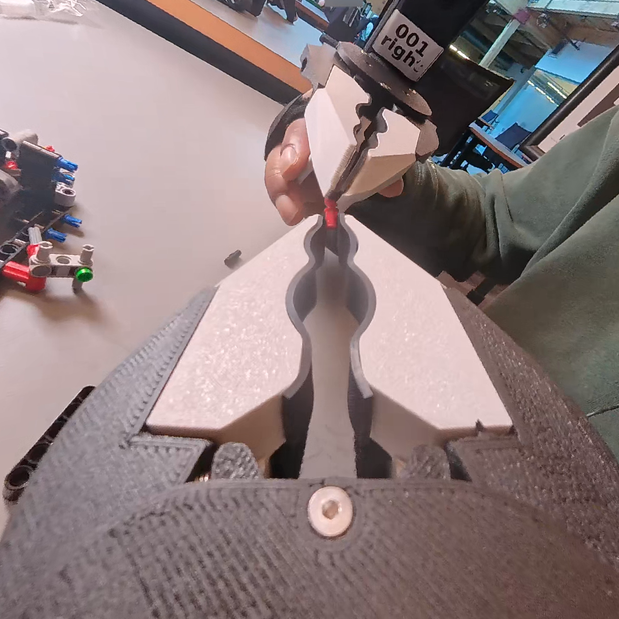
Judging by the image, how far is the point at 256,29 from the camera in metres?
0.610

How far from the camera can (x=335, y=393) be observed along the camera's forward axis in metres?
0.232

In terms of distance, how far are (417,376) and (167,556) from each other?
48 millimetres

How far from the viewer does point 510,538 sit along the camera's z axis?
0.051 m

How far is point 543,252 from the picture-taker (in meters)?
0.338

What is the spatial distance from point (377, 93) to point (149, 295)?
0.573ft

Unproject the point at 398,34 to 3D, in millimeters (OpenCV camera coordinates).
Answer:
(57, -176, 213)

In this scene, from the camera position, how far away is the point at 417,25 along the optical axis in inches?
8.06

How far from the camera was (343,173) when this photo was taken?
0.144 metres

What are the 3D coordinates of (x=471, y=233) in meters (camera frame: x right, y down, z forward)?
(0.180, -0.085, 0.393)

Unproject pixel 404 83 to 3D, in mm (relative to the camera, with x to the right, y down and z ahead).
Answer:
(65, -154, 231)

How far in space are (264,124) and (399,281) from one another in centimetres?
46.9

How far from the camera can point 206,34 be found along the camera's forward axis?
52.2 cm

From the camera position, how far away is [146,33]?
502mm

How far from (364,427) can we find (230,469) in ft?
0.105

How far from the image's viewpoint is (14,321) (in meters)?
0.170

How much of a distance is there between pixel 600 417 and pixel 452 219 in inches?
8.93
